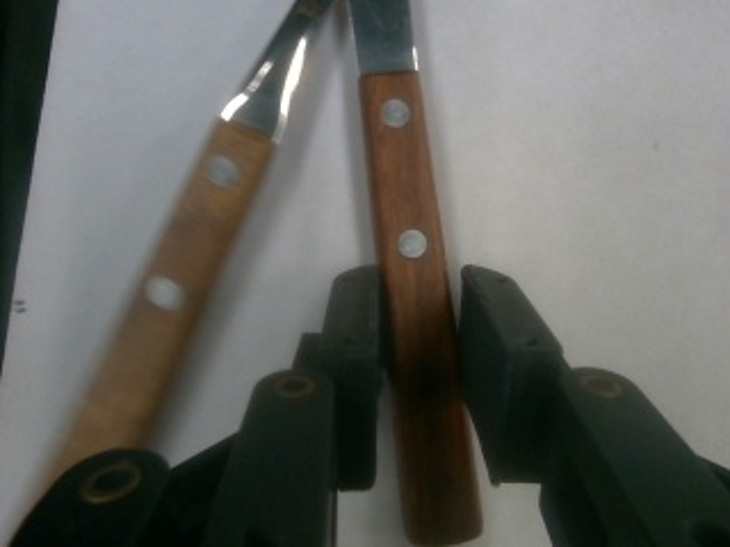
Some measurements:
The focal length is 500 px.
How far back from the lens is the spot at 379,153 (cm)? Roughly is fine. Say it as you would aloud.
Nine centimetres.

What's the length of the vector from the fork at pixel 190,263 to the spot at 614,336 (cm)? Roughly is fine. Say it as you would aloud.
Ten centimetres.

Is the separation between the spot at 277,49 and the camera under 30 centimetres? Answer yes or no.
Yes.

Using depth, how far is the spot at 612,140 from the spot at 231,94 (cm)? Roughly is fine. Say it as you would aloud.
Nine centimetres.

